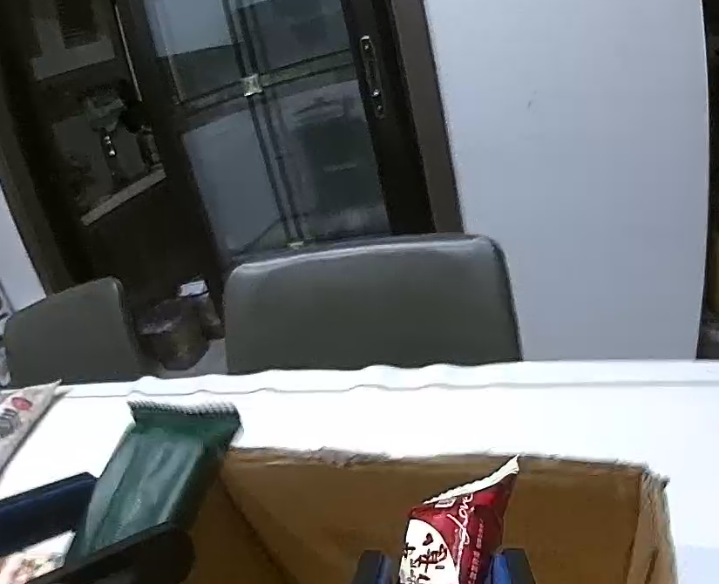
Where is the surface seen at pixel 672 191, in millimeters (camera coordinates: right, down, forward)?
(689, -266, 1067)

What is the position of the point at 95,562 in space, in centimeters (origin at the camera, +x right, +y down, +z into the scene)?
(-6.8, 6.1, 10.9)

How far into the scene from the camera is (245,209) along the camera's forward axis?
1577mm

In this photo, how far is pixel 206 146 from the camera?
150.7 cm

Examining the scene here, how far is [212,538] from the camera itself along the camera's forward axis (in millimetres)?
267

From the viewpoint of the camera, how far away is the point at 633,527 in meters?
0.201

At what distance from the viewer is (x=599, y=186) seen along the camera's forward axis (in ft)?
3.702

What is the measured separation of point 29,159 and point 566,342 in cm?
193.9

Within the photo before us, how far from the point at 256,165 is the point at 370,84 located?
0.410m

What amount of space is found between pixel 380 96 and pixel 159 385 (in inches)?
35.30

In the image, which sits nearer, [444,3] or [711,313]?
[444,3]

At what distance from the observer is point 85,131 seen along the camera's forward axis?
259.4 centimetres

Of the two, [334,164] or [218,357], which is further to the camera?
[218,357]

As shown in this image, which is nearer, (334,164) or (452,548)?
(452,548)

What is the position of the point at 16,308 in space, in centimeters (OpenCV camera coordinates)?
(-142.7, -2.5, 191.9)

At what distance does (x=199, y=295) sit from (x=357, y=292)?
1.925 m

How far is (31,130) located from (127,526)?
6.861 ft

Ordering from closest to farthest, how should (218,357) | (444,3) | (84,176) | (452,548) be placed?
(452,548), (444,3), (218,357), (84,176)

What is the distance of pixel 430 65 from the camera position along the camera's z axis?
3.683 ft

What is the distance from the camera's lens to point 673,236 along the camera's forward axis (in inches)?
43.83

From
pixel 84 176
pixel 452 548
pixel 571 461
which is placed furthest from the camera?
pixel 84 176

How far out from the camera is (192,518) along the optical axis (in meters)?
0.147

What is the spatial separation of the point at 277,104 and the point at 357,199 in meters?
0.346
